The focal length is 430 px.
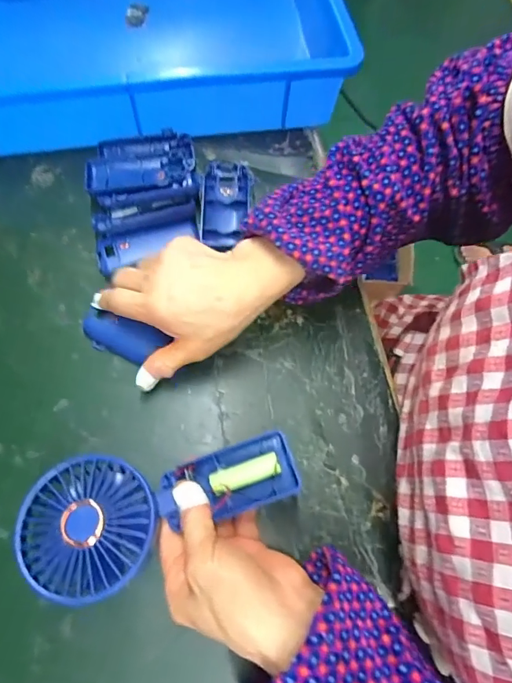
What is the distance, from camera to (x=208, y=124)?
17.61 inches

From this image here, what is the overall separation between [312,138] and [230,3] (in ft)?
0.783

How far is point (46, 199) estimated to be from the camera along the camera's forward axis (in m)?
0.422

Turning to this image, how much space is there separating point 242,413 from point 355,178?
19.6cm

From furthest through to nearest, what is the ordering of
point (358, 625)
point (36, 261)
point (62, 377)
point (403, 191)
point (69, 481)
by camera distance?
point (36, 261), point (62, 377), point (403, 191), point (69, 481), point (358, 625)

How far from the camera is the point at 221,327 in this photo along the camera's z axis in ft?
1.026

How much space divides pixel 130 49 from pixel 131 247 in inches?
12.42

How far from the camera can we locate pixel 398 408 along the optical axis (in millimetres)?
362

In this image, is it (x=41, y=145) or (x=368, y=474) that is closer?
(x=368, y=474)

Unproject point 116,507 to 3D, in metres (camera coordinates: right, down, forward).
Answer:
(-0.091, 0.107, 0.272)

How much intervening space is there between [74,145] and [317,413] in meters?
0.355

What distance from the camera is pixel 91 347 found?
36.3cm

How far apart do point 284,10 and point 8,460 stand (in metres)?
0.593

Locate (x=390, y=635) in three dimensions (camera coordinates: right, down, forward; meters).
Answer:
(0.073, 0.161, 0.234)

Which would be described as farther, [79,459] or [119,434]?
[119,434]

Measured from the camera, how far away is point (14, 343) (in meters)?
0.365

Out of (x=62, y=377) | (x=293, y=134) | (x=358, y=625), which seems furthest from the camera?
(x=293, y=134)

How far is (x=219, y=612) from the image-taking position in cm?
22.9

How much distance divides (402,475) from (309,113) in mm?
367

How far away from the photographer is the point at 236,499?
292 mm

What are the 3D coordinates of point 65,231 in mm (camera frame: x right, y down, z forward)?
(-184, -104, 410)

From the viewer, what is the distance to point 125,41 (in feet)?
1.751
